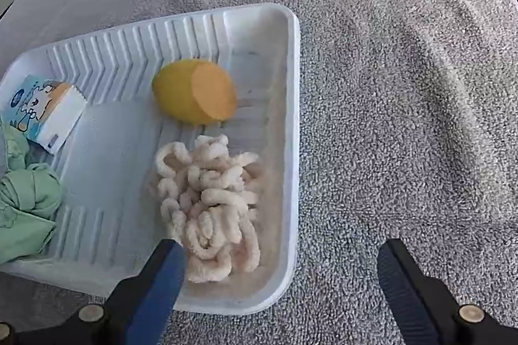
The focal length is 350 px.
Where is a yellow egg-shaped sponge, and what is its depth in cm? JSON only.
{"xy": [192, 90], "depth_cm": 18.5}
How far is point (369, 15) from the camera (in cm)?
25.0
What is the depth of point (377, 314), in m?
0.15
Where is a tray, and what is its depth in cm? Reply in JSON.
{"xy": [109, 223], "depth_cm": 19.2}
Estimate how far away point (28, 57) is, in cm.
25.5
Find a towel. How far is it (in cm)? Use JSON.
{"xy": [5, 221], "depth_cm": 15.0}
